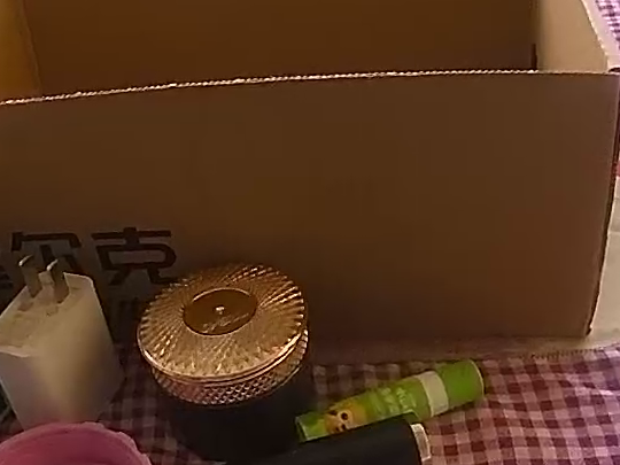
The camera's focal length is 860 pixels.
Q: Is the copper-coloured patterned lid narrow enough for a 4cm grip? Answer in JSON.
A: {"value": false}
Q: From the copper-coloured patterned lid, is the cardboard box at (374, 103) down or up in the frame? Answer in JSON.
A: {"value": "up"}
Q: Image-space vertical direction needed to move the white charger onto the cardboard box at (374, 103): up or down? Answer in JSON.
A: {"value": "up"}
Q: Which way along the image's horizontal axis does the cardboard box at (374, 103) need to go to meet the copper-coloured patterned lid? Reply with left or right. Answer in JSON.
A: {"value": "left"}
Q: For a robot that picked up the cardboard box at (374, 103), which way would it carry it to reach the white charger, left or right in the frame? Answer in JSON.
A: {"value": "left"}
